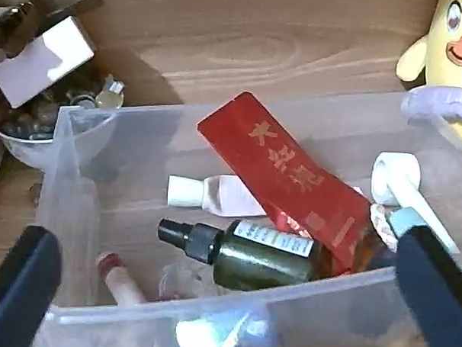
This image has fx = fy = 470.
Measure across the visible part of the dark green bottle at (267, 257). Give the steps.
Actual size ≈ 8.0 cm
Opposite edges: (184, 254), (326, 260)
Size in pixels = √((326 - 184)² + (260 - 254)²) = 142 px
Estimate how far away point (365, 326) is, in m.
0.211
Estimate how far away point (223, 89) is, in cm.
44.2
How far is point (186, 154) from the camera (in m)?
0.324
